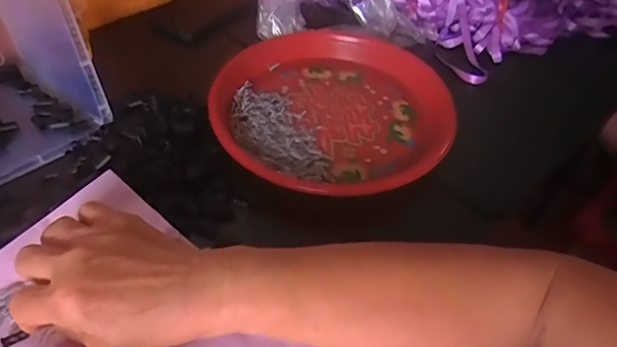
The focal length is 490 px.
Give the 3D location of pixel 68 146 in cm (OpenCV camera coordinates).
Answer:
(-21.4, -2.4, 43.6)

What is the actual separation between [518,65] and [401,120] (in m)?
0.395

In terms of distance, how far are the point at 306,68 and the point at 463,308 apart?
1.118ft

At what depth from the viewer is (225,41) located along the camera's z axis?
58.4 centimetres

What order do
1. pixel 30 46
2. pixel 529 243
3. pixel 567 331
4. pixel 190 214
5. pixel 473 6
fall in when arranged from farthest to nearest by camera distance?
1. pixel 529 243
2. pixel 473 6
3. pixel 30 46
4. pixel 190 214
5. pixel 567 331

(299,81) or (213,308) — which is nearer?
(213,308)

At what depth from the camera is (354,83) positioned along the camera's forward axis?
21.05 inches

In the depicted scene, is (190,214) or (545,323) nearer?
(545,323)

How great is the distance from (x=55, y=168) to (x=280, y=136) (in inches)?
7.94

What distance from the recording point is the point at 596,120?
83.2 centimetres

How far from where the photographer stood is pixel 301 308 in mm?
299

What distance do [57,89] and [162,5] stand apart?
21.9cm

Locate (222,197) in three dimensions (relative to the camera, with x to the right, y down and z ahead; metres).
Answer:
(-0.074, 0.021, 0.420)

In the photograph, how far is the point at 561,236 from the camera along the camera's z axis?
1192mm

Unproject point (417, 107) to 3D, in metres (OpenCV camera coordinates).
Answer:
(0.114, -0.069, 0.508)

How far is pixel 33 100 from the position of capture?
480mm

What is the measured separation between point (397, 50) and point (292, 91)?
0.122m

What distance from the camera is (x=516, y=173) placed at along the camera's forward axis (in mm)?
1149

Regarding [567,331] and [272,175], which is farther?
[272,175]

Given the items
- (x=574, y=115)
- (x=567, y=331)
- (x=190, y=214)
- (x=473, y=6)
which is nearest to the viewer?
(x=567, y=331)

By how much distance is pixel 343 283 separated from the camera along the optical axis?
0.301 metres

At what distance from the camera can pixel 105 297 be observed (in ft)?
0.901

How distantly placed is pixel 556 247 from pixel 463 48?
0.845 m
